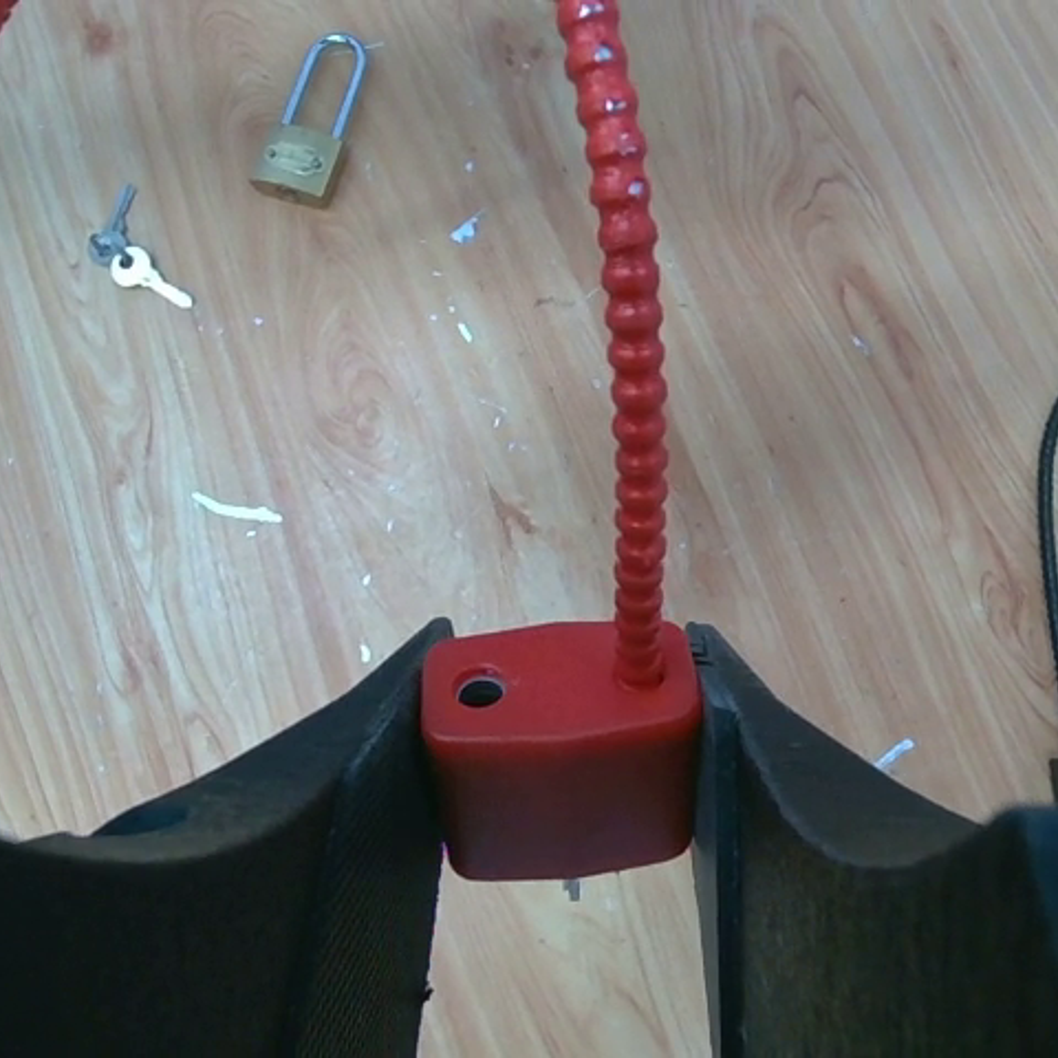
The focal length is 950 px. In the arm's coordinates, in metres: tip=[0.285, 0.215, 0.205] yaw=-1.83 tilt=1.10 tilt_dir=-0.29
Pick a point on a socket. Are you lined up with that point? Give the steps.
Socket: at (477, 691)
Where the gripper would land if lowered straight down: (575, 647)
Offset right in the picture ≈ -0.013 m
Offset up in the picture ≈ -0.009 m
Picture right, in the arm's axes = (cos(yaw), sin(yaw)) = (cos(-1.83), sin(-1.83)) = (-0.256, -0.967)
Picture up, in the arm's axes = (-sin(yaw), cos(yaw)) = (0.967, -0.256)
Move = offset right · picture right + offset up · picture up = -0.013 · (-0.256, -0.967) + (-0.009) · (0.967, -0.256) = (-0.005, 0.015) m
New position = tip + move = (0.285, 0.215) + (-0.005, 0.015) = (0.280, 0.230) m
Length of the move = √((-0.005)² + 0.015²) = 0.016 m
Lined up (within 0.02 m)? 0.016 < 0.02, so yes
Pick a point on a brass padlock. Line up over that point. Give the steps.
Brass padlock: at (305, 137)
Where the gripper would land if lowered straight down: (575, 647)
Offset right in the picture ≈ -0.103 m
Offset up in the picture ≈ 0.214 m
Picture right, in the arm's axes = (cos(yaw), sin(yaw)) = (cos(-1.83), sin(-1.83)) = (-0.256, -0.967)
Picture up, in the arm's axes = (-sin(yaw), cos(yaw)) = (0.967, -0.256)
Move = offset right · picture right + offset up · picture up = -0.103 · (-0.256, -0.967) + 0.214 · (0.967, -0.256) = (0.233, 0.045) m
New position = tip + move = (0.285, 0.215) + (0.233, 0.045) = (0.518, 0.260) m
Length of the move = √(0.233² + 0.045²) = 0.237 m
Already lined up (within 0.02 m)? 0.237 ≥ 0.02, so no
